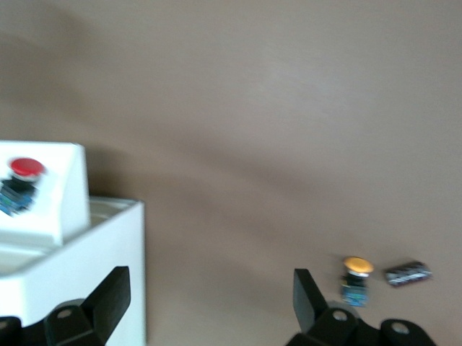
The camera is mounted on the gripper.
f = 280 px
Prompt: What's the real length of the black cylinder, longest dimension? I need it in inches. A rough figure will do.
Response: ~3 inches

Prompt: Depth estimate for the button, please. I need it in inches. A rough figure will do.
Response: ~15 inches

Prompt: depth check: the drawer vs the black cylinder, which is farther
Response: the black cylinder

